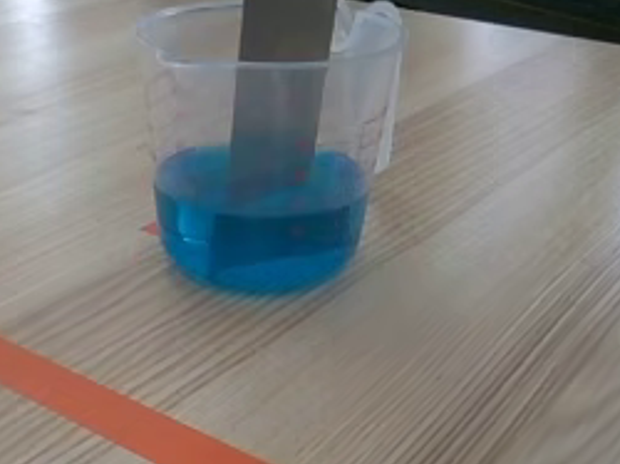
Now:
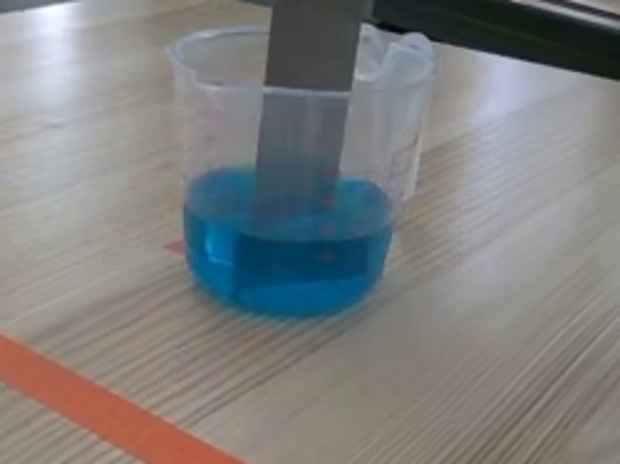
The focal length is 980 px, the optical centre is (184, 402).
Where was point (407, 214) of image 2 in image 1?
[384, 185]
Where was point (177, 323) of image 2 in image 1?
[155, 306]
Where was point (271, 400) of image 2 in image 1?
[251, 378]
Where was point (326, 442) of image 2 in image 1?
[306, 418]
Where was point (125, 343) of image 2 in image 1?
[102, 328]
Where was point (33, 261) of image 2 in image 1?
[8, 250]
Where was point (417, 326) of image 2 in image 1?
[397, 297]
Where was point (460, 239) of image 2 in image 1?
[438, 207]
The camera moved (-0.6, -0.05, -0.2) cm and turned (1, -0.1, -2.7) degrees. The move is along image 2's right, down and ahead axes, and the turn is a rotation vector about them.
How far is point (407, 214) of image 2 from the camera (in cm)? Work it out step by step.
In image 1: (384, 185)
Lens distortion: small
Corrected for the turn = (384, 185) rotated by (-1, 0.1, 2.7) degrees = (395, 212)
Disparity in x = 395 - 407 = -12 px
Pixels from centre = 395 - 184 = 211 px
Depth = (focal length * move right - pixels from centre * move ahead) / disparity = (980 * (-0.6) - 211 * (-0.2)) / (-12) = (-588 - (-42.2)) / (-12) = -545.8 / (-12) = 45.5 cm
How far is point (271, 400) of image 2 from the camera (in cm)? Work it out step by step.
In image 1: (251, 378)
Lens distortion: small
Corrected for the turn = (251, 378) rotated by (-1, 0.1, 2.7) degrees = (253, 398)
Disparity in x = 253 - 271 = -18 px
Pixels from centre = 253 - 184 = 69 px
Depth = (focal length * move right - pixels from centre * move ahead) / disparity = (980 * (-0.6) - 69 * (-0.2)) / (-18) = (-588 - (-13.8)) / (-18) = -574.2 / (-18) = 31.9 cm
